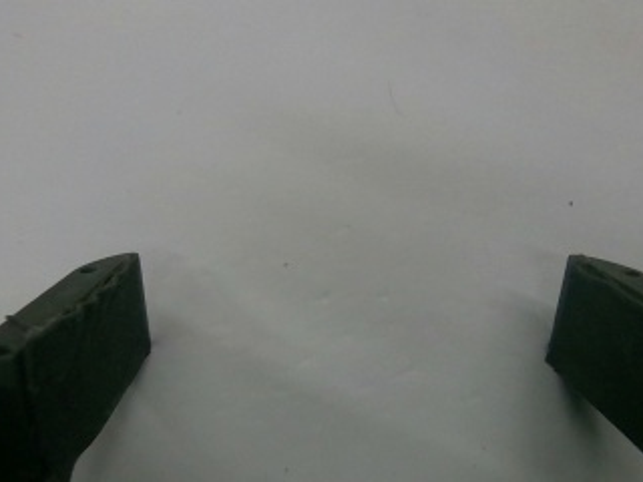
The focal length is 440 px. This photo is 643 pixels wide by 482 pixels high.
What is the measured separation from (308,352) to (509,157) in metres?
0.081

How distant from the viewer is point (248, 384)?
4.11 inches

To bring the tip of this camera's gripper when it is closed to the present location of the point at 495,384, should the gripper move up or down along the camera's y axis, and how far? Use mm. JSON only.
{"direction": "down", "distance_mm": 28}

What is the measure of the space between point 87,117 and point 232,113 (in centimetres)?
4.5

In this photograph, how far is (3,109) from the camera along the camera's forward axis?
0.438 feet

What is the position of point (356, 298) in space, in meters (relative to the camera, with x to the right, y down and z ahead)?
(0.009, 0.015, 0.112)

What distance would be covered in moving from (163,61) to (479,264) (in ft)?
0.385

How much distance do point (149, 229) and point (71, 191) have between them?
0.089 feet

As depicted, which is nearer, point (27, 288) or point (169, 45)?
point (27, 288)

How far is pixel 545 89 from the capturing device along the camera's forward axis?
0.460ft

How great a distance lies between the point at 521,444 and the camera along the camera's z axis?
0.333ft

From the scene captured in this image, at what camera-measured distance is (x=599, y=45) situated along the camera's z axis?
14.8cm

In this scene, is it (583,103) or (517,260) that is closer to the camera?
(517,260)

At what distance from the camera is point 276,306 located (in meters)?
0.111

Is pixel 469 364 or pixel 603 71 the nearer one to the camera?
pixel 469 364

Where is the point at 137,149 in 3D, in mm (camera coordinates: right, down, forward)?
(-55, -27, 128)

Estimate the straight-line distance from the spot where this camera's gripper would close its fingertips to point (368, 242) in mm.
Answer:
11

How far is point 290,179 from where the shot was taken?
0.409 ft

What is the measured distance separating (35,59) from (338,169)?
0.110 meters

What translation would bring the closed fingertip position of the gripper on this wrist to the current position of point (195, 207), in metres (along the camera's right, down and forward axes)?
(-0.040, -0.016, 0.008)

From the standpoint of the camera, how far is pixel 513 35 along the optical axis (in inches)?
5.89

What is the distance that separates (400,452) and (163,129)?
0.361ft

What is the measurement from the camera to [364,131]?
0.132m

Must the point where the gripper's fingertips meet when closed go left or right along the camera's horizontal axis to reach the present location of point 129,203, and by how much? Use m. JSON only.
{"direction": "left", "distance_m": 0.059}

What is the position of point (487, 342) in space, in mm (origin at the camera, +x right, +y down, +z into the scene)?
(41, 25, 110)
